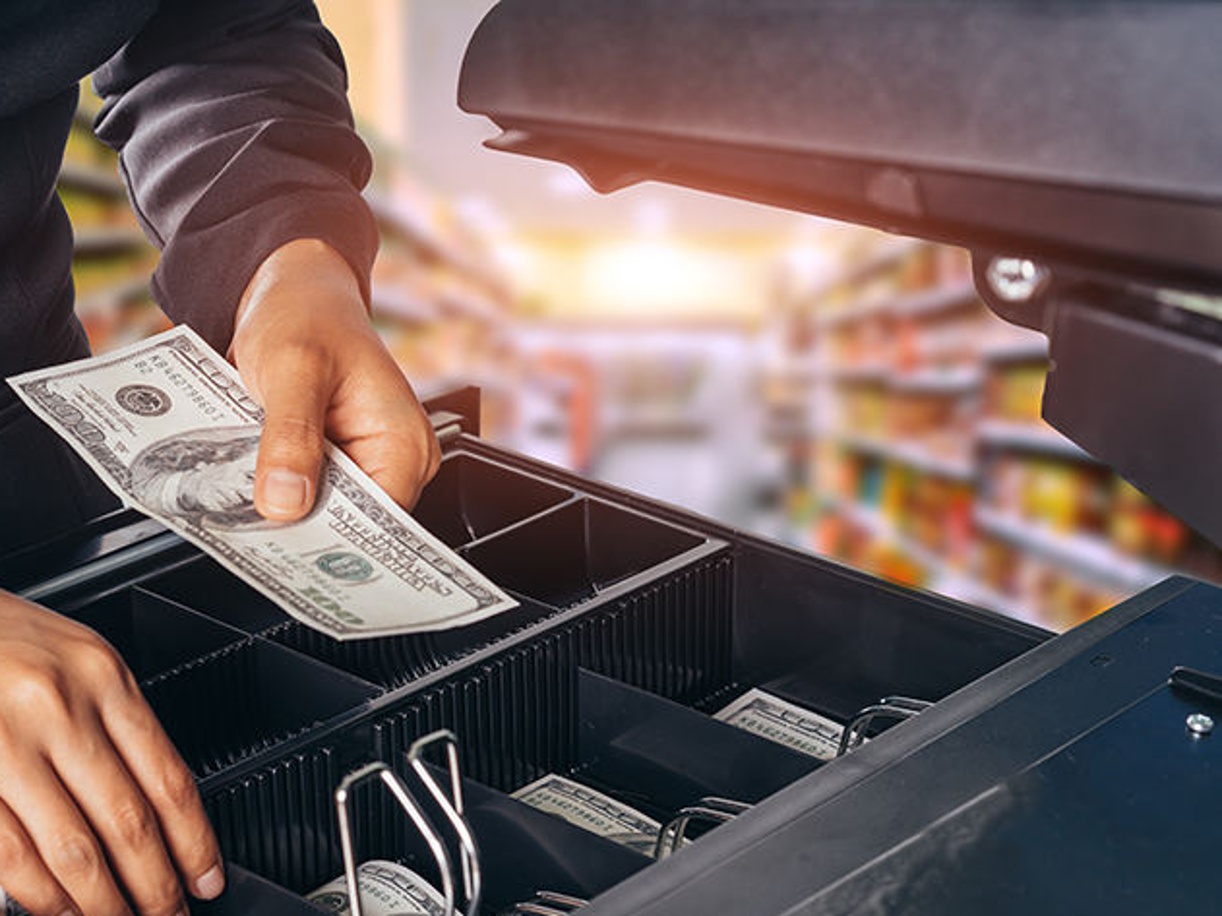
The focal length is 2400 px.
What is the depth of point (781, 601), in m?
0.763
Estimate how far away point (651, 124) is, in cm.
51.1
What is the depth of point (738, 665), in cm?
78.0
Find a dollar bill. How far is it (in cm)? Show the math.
Pixel: (210, 494)
Opposite edges: (43, 370), (469, 622)
Apparent span = √((469 - 43)² + (622 - 370)²) = 495 px
Actual span ≈ 16.3 cm
Distance from the camera = focal length · actual span / apparent span = 2400 · 16.3 / 495 = 79.0 cm
